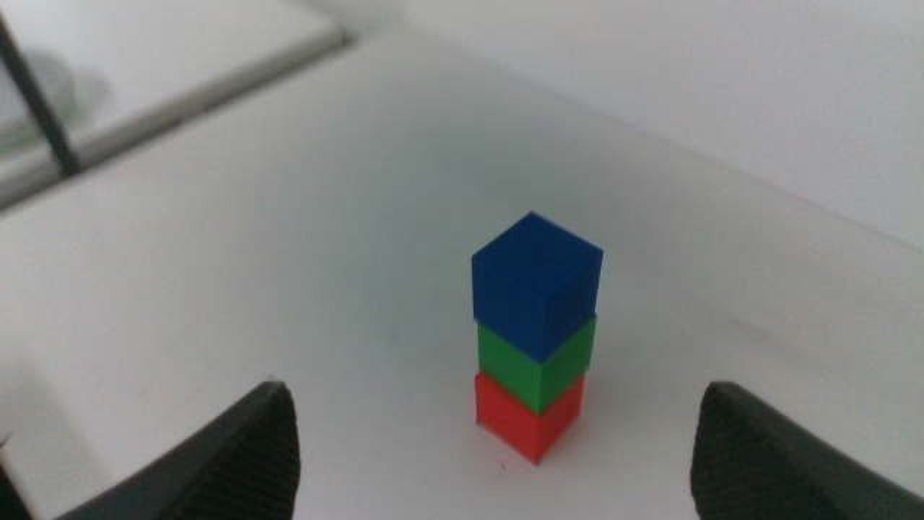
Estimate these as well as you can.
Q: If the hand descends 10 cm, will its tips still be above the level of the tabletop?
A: Yep.
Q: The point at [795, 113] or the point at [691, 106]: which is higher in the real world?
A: point at [795, 113]
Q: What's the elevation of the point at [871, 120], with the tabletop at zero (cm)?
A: 9.3
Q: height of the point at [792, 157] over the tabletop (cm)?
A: 3.6
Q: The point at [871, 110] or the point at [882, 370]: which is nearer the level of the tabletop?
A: point at [882, 370]
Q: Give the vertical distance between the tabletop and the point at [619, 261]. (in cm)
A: 0.0
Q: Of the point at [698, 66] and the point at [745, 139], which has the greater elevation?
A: point at [698, 66]
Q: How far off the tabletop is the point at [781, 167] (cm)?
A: 2.2
